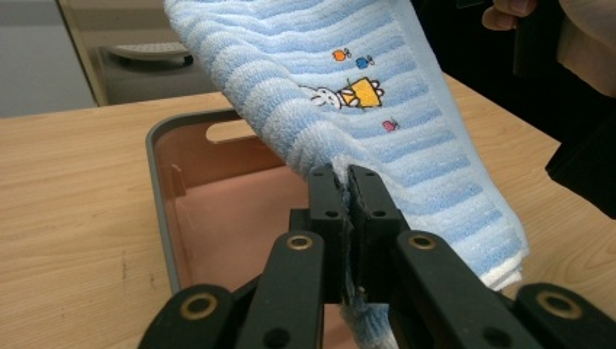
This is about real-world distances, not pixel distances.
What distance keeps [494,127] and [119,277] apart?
57.7 cm

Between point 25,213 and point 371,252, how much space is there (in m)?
0.365

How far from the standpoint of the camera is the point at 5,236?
282 millimetres

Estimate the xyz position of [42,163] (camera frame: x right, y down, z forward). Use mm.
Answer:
(-299, -13, 352)

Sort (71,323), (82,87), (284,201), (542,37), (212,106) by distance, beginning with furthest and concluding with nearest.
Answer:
(82,87) > (212,106) > (284,201) > (71,323) > (542,37)

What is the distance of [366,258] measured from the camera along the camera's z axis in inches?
3.16

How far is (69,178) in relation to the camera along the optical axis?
1.113 ft

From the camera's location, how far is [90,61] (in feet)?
3.938

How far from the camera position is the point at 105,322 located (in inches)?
9.39

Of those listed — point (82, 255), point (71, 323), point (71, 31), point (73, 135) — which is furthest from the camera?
point (71, 31)

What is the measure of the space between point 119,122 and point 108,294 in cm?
25.4

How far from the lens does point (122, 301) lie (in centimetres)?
25.1

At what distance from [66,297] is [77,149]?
19.8 centimetres

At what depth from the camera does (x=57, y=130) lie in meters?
0.396

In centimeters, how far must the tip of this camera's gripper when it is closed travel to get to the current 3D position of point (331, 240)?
3.7

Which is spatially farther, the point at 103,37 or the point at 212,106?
the point at 103,37

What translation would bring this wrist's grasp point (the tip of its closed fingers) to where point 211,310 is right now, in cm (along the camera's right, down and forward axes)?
(-2.6, 1.6, -6.0)

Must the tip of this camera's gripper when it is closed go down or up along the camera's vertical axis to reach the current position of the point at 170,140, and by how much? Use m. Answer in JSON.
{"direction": "up", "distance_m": 0.040}

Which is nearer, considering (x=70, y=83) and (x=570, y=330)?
(x=570, y=330)

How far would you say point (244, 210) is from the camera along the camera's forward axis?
13.17 inches

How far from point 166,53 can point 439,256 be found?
1.936m

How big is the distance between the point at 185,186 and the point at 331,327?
0.681ft

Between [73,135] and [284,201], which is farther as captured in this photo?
[73,135]

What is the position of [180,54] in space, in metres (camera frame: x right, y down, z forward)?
(-0.709, -0.668, 1.746)

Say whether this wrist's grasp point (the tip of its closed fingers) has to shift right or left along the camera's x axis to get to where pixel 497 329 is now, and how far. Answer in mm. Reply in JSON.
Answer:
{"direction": "right", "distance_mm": 19}

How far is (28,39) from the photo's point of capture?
104.1 centimetres

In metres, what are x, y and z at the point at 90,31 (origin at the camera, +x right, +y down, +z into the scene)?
(-0.793, -0.523, 1.139)
